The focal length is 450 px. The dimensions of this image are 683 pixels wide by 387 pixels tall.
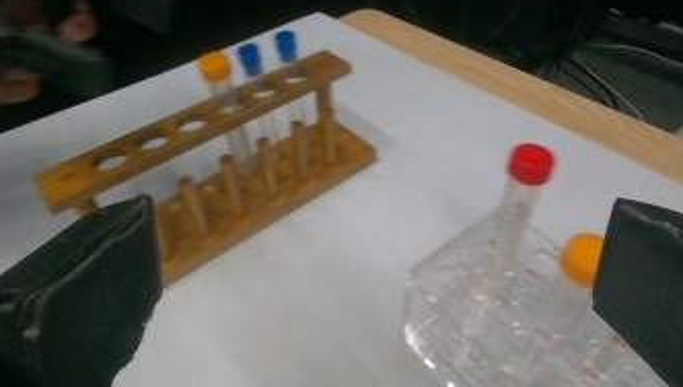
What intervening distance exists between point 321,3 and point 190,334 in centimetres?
136.3

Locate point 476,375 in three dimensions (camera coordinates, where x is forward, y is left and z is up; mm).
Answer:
(269, -80, -108)

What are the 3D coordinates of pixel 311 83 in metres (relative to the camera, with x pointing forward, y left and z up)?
(0.348, 0.024, 0.086)

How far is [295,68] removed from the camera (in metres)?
0.345

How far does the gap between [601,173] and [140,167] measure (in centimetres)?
36.7

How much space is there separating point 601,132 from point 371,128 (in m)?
0.236

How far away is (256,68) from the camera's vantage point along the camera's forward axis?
317mm

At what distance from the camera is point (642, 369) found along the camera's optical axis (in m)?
0.199

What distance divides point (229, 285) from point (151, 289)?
24.5cm

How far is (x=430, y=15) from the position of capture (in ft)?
5.260

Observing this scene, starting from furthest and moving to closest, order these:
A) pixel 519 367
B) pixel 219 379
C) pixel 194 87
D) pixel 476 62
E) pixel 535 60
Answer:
pixel 535 60
pixel 476 62
pixel 194 87
pixel 219 379
pixel 519 367

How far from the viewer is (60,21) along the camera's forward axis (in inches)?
10.63

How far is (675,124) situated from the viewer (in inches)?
56.57

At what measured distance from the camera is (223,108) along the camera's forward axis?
317 millimetres

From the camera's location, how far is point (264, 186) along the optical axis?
365 mm

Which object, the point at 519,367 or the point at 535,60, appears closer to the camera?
the point at 519,367

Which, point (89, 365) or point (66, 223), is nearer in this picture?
point (89, 365)

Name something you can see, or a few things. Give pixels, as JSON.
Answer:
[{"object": "clear rack", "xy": [511, 355]}]
